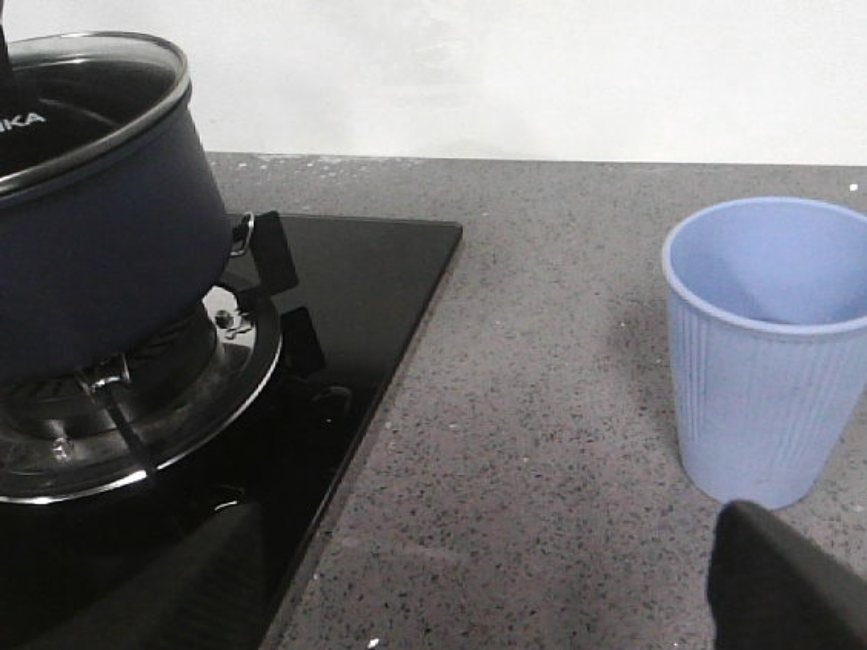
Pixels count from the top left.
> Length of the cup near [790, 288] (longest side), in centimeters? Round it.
Roughly 12 cm at its longest.
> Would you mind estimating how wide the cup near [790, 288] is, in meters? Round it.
Approximately 0.07 m.
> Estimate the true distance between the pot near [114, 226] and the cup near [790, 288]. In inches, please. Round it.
It comes to 10 in.
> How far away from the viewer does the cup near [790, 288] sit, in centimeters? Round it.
About 29 cm from the camera.
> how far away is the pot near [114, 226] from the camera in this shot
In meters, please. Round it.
Approximately 0.30 m.
